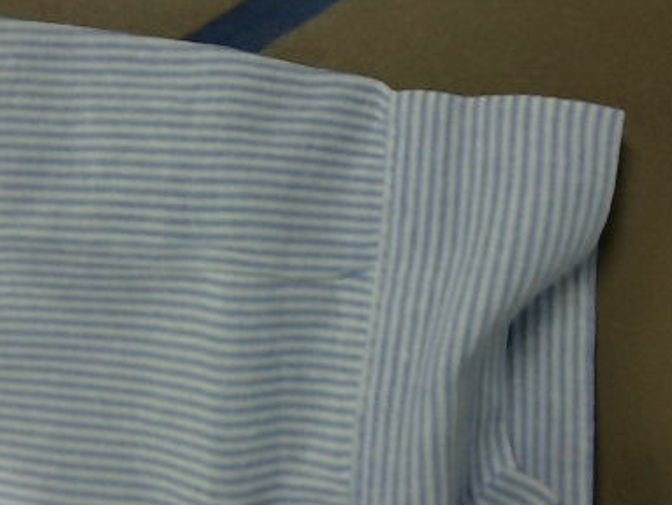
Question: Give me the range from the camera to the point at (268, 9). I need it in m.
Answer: About 0.159 meters

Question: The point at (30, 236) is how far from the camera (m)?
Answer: About 0.166 meters

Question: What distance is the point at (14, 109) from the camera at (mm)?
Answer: About 164 millimeters

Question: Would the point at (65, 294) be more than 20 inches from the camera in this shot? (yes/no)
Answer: No

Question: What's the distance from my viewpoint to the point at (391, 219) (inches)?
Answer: About 6.1 inches

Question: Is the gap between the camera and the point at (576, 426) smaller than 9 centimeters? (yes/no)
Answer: No

